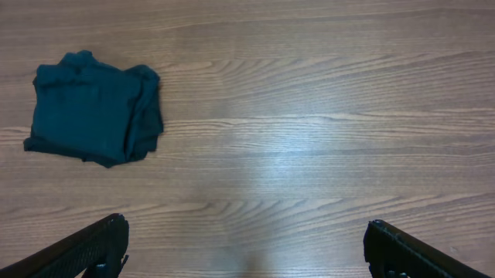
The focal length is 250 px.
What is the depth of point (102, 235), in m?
0.079
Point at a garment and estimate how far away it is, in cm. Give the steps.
Pixel: (98, 124)
Opposite edges: (37, 96), (161, 122)
Span in the image = √((161 − 37)² + (122 − 96)²) = 127 px
Physical span ≈ 21.6 cm
Depth = focal length × physical span / span in the image = 250 × 21.6 / 127 = 42.5 cm
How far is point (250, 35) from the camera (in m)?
0.527
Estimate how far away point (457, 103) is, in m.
0.492
